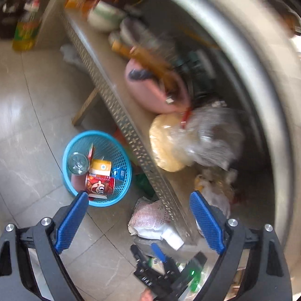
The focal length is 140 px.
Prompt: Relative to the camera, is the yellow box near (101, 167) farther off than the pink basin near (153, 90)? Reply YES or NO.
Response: YES

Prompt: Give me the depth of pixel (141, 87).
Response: about 0.35m

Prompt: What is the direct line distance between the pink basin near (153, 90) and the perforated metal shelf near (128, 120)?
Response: about 0.11m

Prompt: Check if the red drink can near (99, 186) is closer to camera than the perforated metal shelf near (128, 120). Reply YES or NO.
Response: NO

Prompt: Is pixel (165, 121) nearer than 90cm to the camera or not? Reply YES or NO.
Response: YES

